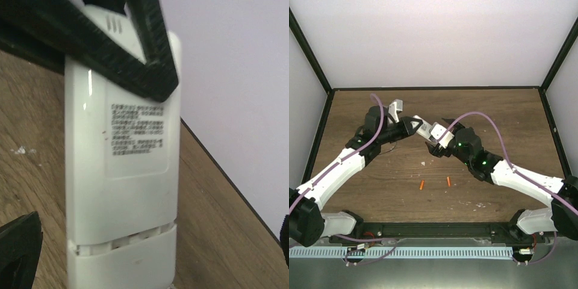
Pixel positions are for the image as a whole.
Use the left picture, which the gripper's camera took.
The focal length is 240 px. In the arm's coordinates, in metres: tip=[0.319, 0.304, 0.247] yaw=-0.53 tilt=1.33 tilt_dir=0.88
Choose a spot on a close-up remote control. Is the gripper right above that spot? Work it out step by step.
Close-up remote control: pixel (121, 198)
Going straight down, the gripper lands at: (145, 248)
Error right in the picture ≈ -0.020 m
Error up in the picture ≈ 0.010 m
Picture right, in the arm's axes = (cos(yaw), sin(yaw)) = (cos(-0.53), sin(-0.53)) = (0.863, -0.506)
Picture up, in the arm's axes = (-sin(yaw), cos(yaw)) = (0.506, 0.863)
Move = error right · picture right + error up · picture up = -0.020 · (0.863, -0.506) + 0.010 · (0.506, 0.863) = (-0.012, 0.019) m
New position = tip + move = (0.319, 0.304) + (-0.012, 0.019) = (0.307, 0.323) m
Length of the move = √((-0.012)² + 0.019²) = 0.022 m
Lined up (within 0.02 m)? 0.022 ≥ 0.02, so no
